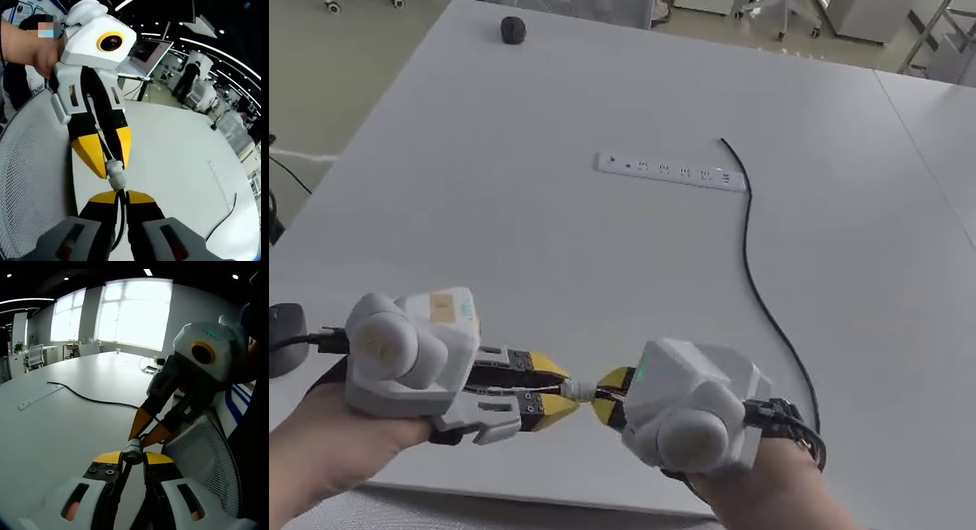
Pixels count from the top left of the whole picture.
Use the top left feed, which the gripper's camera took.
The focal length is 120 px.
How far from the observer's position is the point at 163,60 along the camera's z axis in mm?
4378

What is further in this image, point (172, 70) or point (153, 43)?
point (172, 70)

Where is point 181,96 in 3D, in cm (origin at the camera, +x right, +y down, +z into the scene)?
(156.9, -105.4, 318.4)

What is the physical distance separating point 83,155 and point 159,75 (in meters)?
4.830

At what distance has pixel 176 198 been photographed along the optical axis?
0.289 metres

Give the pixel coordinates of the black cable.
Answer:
(123, 208)

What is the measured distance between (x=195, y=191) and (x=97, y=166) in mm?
391

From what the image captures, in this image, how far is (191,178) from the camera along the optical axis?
362mm

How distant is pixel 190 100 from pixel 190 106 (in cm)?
18.6

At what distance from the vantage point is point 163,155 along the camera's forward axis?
40.2 cm

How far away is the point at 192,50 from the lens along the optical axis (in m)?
3.910

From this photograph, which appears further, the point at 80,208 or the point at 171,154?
the point at 171,154

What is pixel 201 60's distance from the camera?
3.787m

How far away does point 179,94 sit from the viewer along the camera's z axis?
128.21 inches

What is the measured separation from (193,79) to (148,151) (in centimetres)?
331.2

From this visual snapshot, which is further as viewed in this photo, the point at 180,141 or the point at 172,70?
the point at 172,70

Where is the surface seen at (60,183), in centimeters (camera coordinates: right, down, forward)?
(-16.8, 12.8, 22.2)

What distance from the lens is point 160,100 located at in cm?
282.0
